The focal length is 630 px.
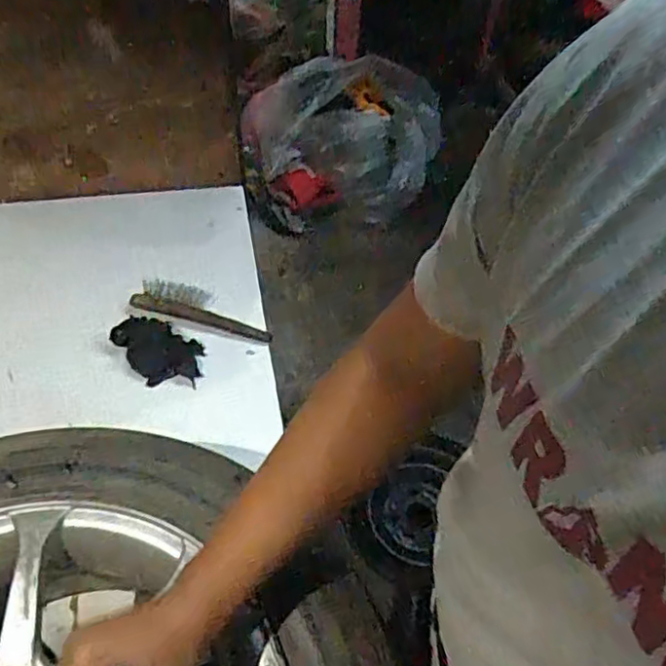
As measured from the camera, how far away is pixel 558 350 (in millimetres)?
250

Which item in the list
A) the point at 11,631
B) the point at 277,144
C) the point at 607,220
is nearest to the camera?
the point at 607,220

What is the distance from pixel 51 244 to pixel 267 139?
951mm

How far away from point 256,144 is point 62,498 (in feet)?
4.655

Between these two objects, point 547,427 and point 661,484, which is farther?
point 547,427

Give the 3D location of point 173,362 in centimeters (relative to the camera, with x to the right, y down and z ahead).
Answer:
(-21.1, 3.9, 84.0)

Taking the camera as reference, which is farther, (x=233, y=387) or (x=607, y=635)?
(x=233, y=387)

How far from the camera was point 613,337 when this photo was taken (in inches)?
8.94

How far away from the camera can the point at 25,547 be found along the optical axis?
0.512m

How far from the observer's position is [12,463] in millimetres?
555

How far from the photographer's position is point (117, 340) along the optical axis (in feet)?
2.788

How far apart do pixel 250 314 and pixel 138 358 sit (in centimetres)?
16.9

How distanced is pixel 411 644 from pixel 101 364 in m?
0.561

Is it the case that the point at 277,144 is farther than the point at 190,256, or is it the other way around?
the point at 277,144

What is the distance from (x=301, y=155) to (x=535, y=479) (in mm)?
1640

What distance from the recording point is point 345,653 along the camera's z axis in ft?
1.543

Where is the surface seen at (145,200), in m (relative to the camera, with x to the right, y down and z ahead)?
(-0.304, -0.215, 1.028)

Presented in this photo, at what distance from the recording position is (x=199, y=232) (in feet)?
3.374

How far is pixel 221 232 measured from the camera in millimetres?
1024

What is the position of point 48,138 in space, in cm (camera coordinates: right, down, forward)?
(-46.8, -31.9, 104.3)

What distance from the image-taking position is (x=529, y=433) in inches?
10.39

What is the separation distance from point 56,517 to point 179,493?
3.98 inches

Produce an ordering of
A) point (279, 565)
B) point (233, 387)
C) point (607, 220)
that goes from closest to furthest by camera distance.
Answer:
point (607, 220) < point (279, 565) < point (233, 387)
